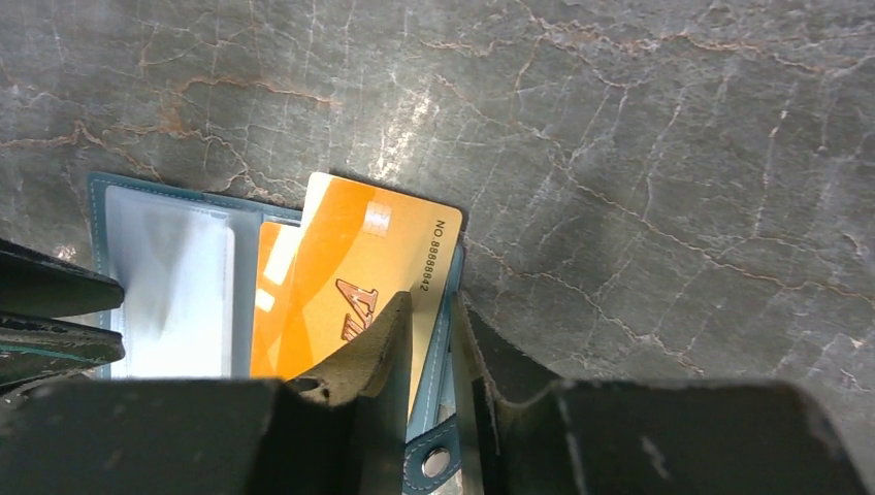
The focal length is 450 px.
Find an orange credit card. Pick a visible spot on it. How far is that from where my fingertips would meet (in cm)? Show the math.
Where the fingertips would meet: at (431, 300), depth ≈ 14.9 cm
Orange credit card: at (368, 248), depth ≈ 15.2 cm
Ahead = object depth - fingertip depth = 15.2 - 14.9 = 0.3 cm
Right of the fingertips ≈ -2.1 cm
Down from the fingertips ≈ -1.8 cm
Distance = sqrt(ahead^2 + right^2 + down^2) = sqrt(0.3^2 + (-2.1)^2 + (-1.8)^2) = 2.8 cm
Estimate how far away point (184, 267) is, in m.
0.168
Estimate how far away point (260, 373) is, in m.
0.171
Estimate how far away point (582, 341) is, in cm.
14.7
